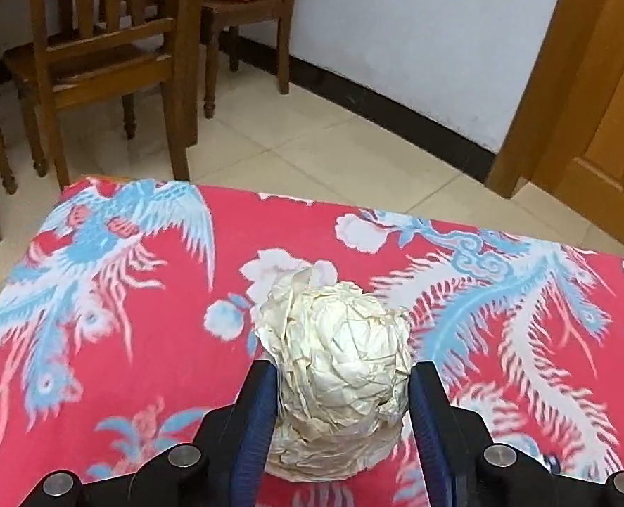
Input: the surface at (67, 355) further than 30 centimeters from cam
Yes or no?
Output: No.
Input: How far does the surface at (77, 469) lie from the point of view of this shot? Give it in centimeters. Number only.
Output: 16.1
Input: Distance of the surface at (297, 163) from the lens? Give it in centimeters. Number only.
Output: 140.1
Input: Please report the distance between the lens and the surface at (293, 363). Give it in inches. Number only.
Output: 4.5
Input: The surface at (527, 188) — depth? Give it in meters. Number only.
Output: 1.486
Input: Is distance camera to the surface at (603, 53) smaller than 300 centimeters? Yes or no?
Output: Yes.
